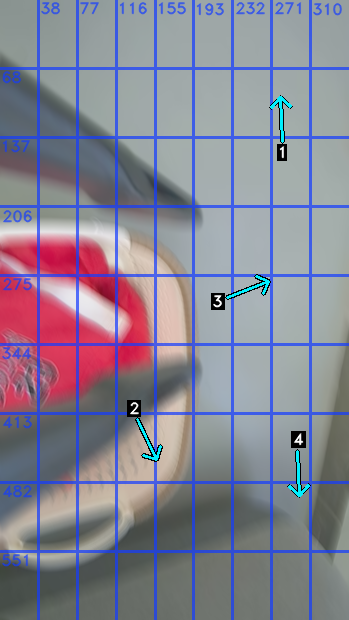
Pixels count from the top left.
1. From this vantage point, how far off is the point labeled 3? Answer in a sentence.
Its depth is about 0.464 meters.
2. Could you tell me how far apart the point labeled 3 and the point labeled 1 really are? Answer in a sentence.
They're about 0.235 meters apart.
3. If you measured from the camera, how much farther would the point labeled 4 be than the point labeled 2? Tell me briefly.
0.290 meters farther.
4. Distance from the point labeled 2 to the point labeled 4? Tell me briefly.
About 0.439 meters, straight-line.
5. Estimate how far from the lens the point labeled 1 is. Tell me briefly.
Somewhere near 0.378 meters.
